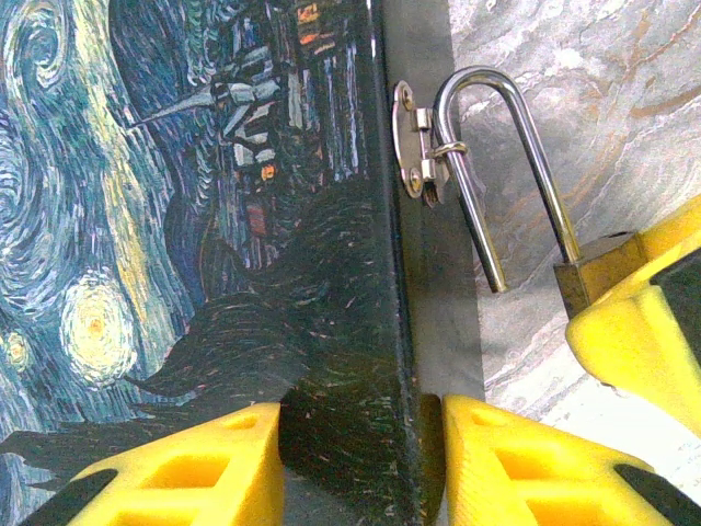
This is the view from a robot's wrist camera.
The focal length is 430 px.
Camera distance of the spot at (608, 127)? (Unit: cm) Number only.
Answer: 13.6
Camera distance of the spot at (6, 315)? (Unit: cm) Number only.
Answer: 13.2
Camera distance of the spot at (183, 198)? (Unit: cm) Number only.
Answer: 10.0
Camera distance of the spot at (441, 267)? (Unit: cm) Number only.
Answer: 10.2
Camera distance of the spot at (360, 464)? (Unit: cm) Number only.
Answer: 8.4
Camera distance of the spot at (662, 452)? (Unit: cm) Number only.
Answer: 13.5
